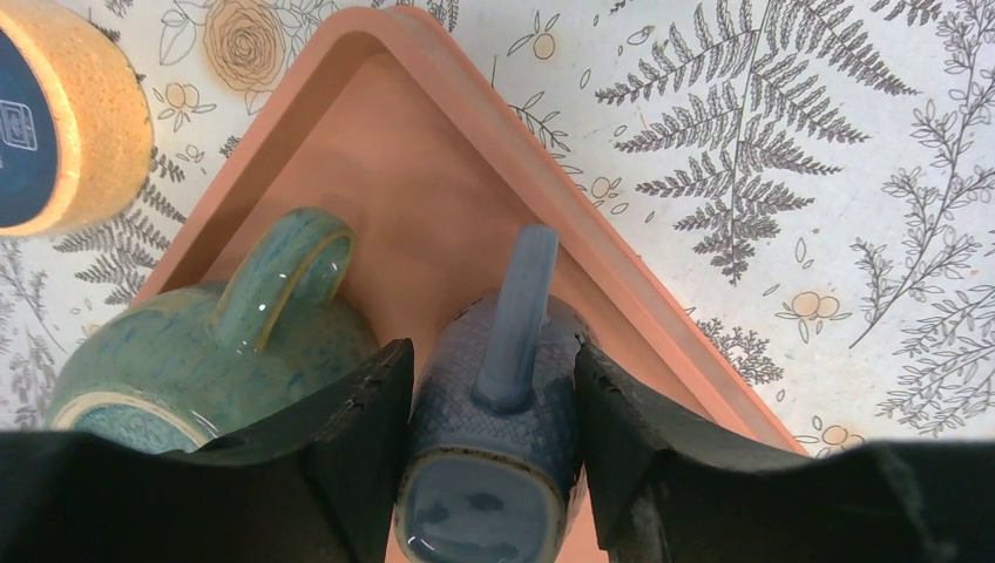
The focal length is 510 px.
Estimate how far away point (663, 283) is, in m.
0.203
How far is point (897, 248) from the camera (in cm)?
18.0
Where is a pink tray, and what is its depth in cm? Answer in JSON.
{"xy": [400, 153], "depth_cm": 19.3}
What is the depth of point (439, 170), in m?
0.192
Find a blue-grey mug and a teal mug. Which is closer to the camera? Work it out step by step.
Blue-grey mug: pixel (500, 434), depth ≈ 11.0 cm
Teal mug: pixel (223, 341), depth ≈ 15.1 cm
Comparison: 11.0 < 15.1
Closer: blue-grey mug
